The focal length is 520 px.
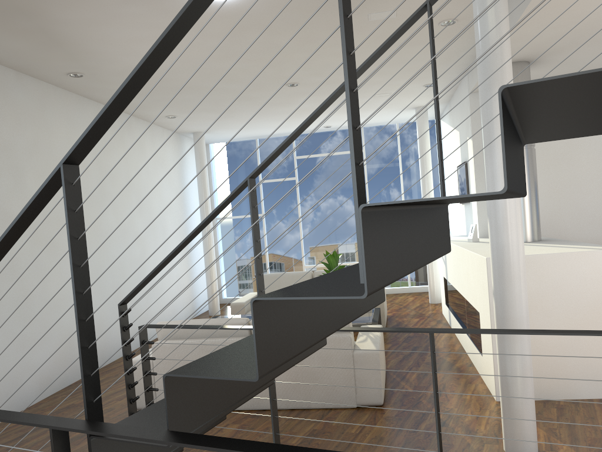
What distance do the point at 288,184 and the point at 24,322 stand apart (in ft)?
15.1

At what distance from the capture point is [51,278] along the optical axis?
4.01 m

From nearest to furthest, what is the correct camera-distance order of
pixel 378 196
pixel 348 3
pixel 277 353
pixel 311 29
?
pixel 348 3, pixel 277 353, pixel 311 29, pixel 378 196

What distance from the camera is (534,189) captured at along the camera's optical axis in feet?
12.9

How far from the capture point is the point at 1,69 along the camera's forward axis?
3.65 m

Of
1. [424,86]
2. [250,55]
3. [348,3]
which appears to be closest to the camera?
[348,3]

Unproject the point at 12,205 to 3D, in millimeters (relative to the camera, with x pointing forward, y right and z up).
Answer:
(3650, -2024, 238)

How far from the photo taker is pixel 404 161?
7.41m

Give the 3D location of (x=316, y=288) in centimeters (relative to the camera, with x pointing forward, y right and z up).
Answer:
(111, 3, -10)

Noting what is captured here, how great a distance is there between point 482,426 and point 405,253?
191 centimetres

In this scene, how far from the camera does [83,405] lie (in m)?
3.59

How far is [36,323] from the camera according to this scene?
381cm

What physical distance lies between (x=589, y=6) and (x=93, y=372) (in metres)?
3.12

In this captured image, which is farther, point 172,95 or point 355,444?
point 172,95

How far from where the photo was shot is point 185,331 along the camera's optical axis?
11.0 ft

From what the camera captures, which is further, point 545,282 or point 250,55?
point 250,55

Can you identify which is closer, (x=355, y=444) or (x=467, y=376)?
(x=355, y=444)

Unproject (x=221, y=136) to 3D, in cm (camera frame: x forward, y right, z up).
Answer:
(722, -110, 143)

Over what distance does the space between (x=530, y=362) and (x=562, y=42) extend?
2339 mm

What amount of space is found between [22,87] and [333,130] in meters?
4.45

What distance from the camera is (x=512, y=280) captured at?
2323mm

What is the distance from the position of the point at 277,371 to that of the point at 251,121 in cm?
512

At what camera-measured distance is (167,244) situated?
616 centimetres
